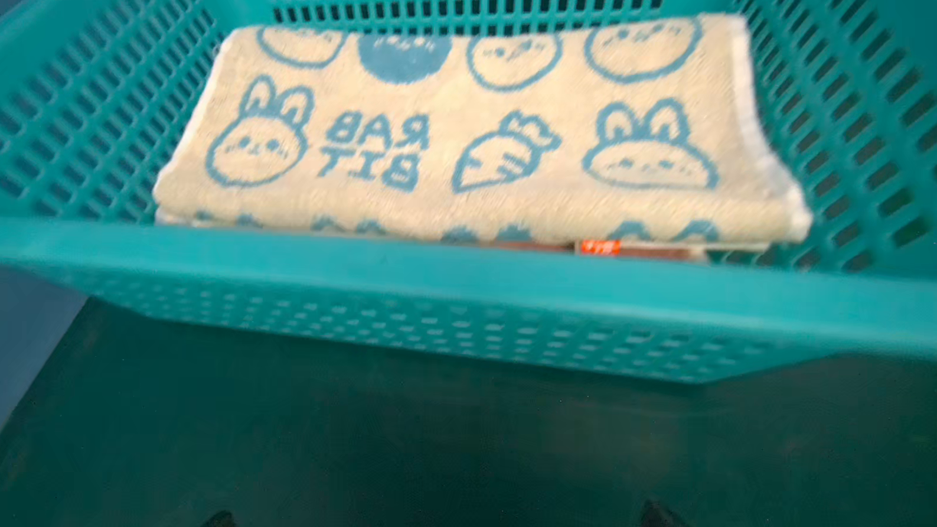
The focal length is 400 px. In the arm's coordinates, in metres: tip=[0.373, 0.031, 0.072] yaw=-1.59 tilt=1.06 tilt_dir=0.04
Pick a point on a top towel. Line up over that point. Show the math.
Top towel: pixel (476, 131)
Going straight down, the gripper lands at: (451, 519)
Gap right in the image: about 0.019 m
Gap up in the image: about 0.145 m
Image right, in the arm's axes = (cos(yaw), sin(yaw)) = (cos(-1.59), sin(-1.59)) = (-0.019, -1.000)
Image up, in the arm's axes = (-sin(yaw), cos(yaw)) = (1.000, -0.019)
Move = gap right * image right + gap up * image up = 0.019 * (-0.019, -1.000) + 0.145 * (1.000, -0.019) = (0.145, -0.022) m
New position = tip + move = (0.373, 0.031) + (0.145, -0.022) = (0.518, 0.009) m
Distance to move = sqrt(0.145^2 + (-0.022)^2) = 0.147 m
Lined up already (within 0.02 m)? 0.147 >= 0.02, so no
